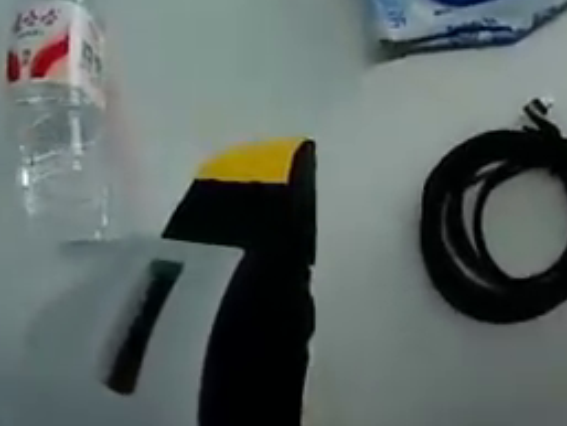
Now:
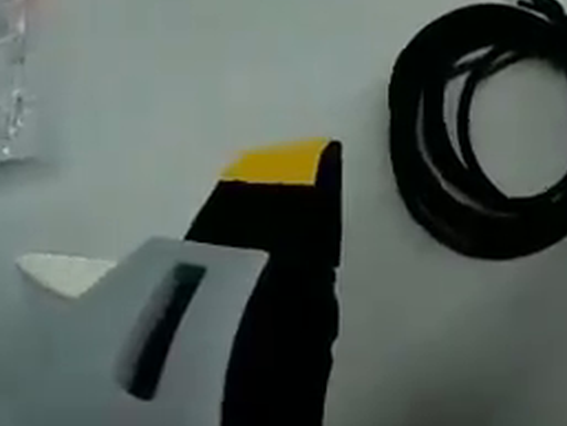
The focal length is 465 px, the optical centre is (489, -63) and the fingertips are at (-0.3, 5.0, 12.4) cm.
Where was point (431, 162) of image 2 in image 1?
[453, 251]
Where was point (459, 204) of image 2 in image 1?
[475, 282]
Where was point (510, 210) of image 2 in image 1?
[514, 288]
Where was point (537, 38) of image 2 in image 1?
[539, 153]
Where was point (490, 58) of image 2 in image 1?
[501, 170]
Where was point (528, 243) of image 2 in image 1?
[527, 313]
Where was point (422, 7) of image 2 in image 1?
[447, 136]
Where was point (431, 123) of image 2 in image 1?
[453, 221]
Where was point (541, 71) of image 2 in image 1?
[542, 178]
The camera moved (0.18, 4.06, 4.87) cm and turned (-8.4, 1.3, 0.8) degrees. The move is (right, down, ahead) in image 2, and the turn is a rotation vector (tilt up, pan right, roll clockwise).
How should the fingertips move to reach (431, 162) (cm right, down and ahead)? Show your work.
Match in image 1: (453, 251)
Lens distortion: significant, but it mostly cancels in the depth
Corrected for the turn = (453, 251) rotated by (8.4, -1.3, -0.8) degrees = (449, 161)
Shift in x = 449 - 431 = 18 px
Pixels from centre = 449 - 489 = -40 px
Depth = (focal length * move right - pixels from centre * move ahead) / shift = (465 * 0.18 - (-40) * 4.87) / 18 = (83.7 - (-194.8)) / 18 = 278.5 / 18 = 15.5 cm
Right of the camera ≈ -2.1 cm
Down from the camera ≈ 8.2 cm
Offset = (right, down, depth) - fingertips = (-2.1, 8.2, 15.5) - (-0.3, 5.0, 12.4) = (-1.8, 3.2, 3.1) cm
If I closed now, would that point be between the fingertips? no
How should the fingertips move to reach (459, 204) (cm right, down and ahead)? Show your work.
Match in image 1: (475, 282)
Lens distortion: too large to triangulate
Estimated depth ≈ 15.1 cm
Right of the camera ≈ -1.1 cm
Down from the camera ≈ 9.8 cm
Offset = (right, down, depth) - fingertips = (-1.1, 9.8, 15.1) - (-0.3, 5.0, 12.4) = (-0.8, 4.8, 2.7) cm
If I closed now, would that point be between the fingertips? no
